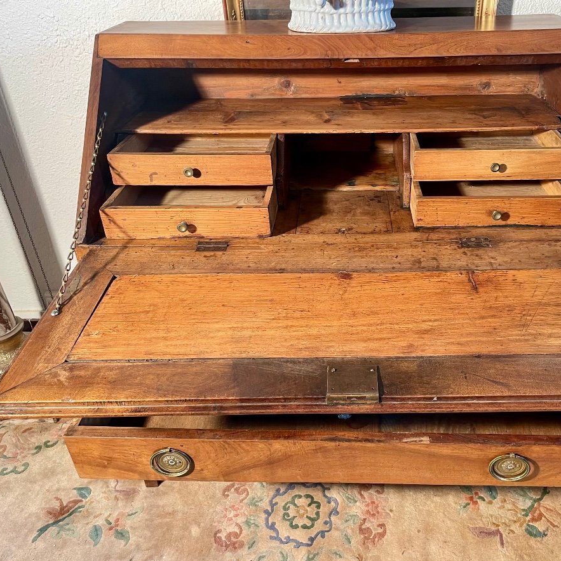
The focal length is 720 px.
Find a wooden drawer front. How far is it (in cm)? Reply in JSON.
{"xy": [359, 450], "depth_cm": 119.5}
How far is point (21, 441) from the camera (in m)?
1.698
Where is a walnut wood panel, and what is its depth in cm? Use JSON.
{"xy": [310, 385], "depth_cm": 106.3}
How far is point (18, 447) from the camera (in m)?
1.683
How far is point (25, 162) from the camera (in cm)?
179.1
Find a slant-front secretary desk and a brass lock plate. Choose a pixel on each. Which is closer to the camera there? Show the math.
Slant-front secretary desk: pixel (344, 262), depth ≈ 129.7 cm
Brass lock plate: pixel (352, 384), depth ≈ 105.5 cm
Comparison: 105.5 < 129.7
Closer to the camera: brass lock plate
